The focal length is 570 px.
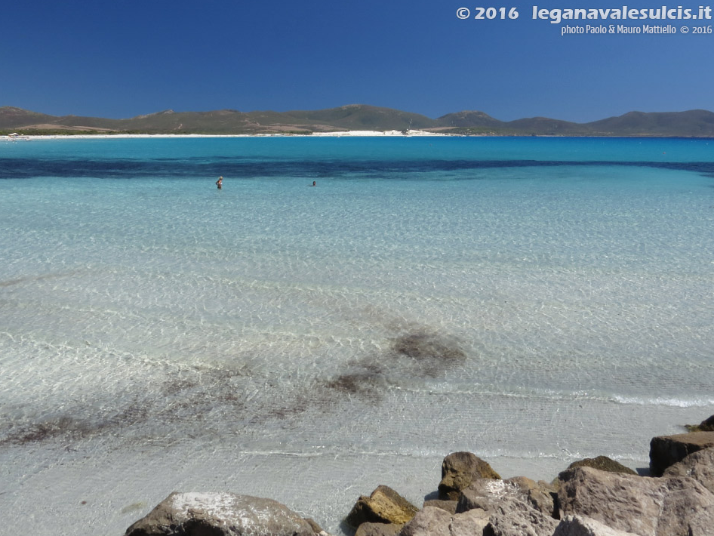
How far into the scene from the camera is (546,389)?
5.55m

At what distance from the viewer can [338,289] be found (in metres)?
8.45

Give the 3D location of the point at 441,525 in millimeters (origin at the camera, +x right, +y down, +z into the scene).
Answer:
(417, 1272, 2796)

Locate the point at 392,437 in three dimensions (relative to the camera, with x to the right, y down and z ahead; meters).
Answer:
(0.30, 1.42, 4.73)

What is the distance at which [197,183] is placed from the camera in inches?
929

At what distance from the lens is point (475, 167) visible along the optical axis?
34.9 meters

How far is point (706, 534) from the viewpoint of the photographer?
2.53m

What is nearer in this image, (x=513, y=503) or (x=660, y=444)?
(x=513, y=503)

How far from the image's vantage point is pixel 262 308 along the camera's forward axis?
770cm

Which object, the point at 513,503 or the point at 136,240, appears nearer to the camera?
the point at 513,503

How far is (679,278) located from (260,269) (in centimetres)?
688

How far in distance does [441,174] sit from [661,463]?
2612 centimetres

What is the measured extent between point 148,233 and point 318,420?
29.9 ft

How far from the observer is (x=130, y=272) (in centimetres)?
948

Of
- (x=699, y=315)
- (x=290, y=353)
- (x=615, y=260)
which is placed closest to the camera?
(x=290, y=353)

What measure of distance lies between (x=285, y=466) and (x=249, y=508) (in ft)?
4.25

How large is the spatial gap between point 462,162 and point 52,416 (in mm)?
36978

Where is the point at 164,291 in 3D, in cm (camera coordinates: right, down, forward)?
(-286, 35, 842)

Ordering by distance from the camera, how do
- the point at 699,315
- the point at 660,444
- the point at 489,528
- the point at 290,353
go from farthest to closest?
the point at 699,315 → the point at 290,353 → the point at 660,444 → the point at 489,528

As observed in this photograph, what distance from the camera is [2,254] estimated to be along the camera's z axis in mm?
10612

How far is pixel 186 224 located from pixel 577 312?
31.3 ft

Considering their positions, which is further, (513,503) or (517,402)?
(517,402)

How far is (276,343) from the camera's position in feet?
21.6
